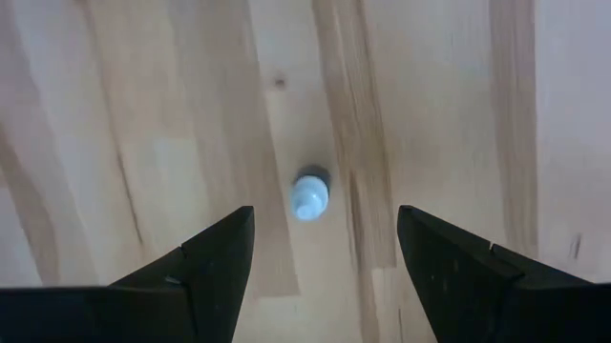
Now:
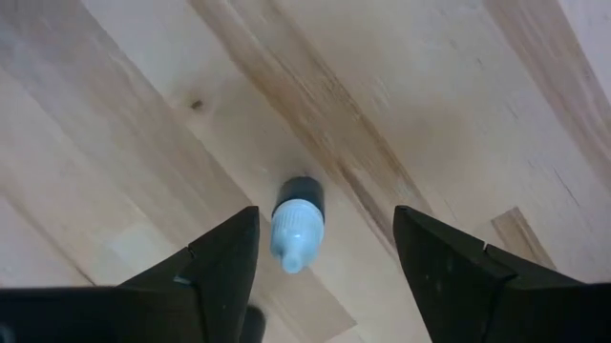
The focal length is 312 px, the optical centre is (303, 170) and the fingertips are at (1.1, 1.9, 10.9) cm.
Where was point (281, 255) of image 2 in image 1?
[298, 205]
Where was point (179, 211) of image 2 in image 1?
[221, 148]
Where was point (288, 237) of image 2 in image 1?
[307, 196]
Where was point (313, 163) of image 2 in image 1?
[334, 162]
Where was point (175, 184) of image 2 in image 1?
[230, 128]
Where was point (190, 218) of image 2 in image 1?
[226, 158]
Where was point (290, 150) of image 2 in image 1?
[324, 145]
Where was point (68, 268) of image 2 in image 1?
[112, 151]
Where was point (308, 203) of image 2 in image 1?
[324, 184]
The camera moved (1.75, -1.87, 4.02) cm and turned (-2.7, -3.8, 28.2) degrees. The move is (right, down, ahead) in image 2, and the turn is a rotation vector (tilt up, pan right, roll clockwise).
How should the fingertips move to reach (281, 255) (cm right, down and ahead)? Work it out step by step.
Same point in image 1: (298, 205)
Lens distortion: small
With the camera's turn undone = (298, 205) rotated by (2.7, 3.8, -28.2) degrees = (331, 184)
Shift in y = 184 - 255 = -71 px
Pixels from centre = 184 - 170 = 14 px
Depth = (focal length · move down - pixels from centre · move ahead) / shift = (312 · (-1.87) - 14 · 4.02) / (-71) = (-583.44 - 56.28) / (-71) = -639.72 / (-71) = 9.0 cm
Right of the camera = (x - centre x) · depth / focal length = (281 - 303) · 9.0 / 312 = -0.6 cm
Down from the camera = (y - centre y) · depth / focal length = (255 - 170) · 9.0 / 312 = 2.5 cm
From the fingertips = (right, down, depth) - fingertips = (-0.6, 2.5, 9.0) - (1.1, 1.9, 10.9) = (-1.7, 0.6, -1.9) cm
Between the fingers? yes
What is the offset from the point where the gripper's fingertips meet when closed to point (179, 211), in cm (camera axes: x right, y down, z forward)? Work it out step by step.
Same point in image 1: (221, 148)
Lens distortion: small
With the camera's turn undone = (221, 148) rotated by (2.7, 3.8, -28.2) degrees = (238, 170)
Shift in x = 238 - 179 = 59 px
Pixels from centre = 238 - 303 = -65 px
Depth = (focal length · move right - pixels from centre · move ahead) / shift = (312 · 1.75 - (-65) · 4.02) / 59 = (546 - (-261.3)) / 59 = 807.3 / 59 = 13.7 cm
Right of the camera = (x - centre x) · depth / focal length = (179 - 303) · 13.7 / 312 = -5.4 cm
Down from the camera = (y - centre y) · depth / focal length = (211 - 170) · 13.7 / 312 = 1.8 cm
From the fingertips = (right, down, depth) - fingertips = (-5.4, 1.8, 13.7) - (1.1, 1.9, 10.9) = (-6.5, -0.1, 2.8) cm
Between the fingers? no
